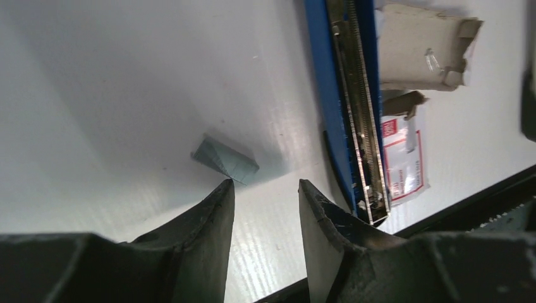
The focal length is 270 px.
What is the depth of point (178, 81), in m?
0.12
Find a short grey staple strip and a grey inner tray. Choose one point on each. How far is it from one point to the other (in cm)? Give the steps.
Short grey staple strip: pixel (225, 159), depth ≈ 14.7 cm
Grey inner tray: pixel (425, 48), depth ≈ 16.2 cm
Difference across the image ≈ 13.4 cm
Depth difference = 16.2 − 14.7 = 1.5 cm
Straight-line distance = √(difference across the image² + depth difference²) = √(13.4² + 1.5²) = 13.5 cm
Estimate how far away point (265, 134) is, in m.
0.15
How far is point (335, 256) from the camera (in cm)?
6.6
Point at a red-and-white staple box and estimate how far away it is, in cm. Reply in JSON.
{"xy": [402, 158], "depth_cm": 16.5}
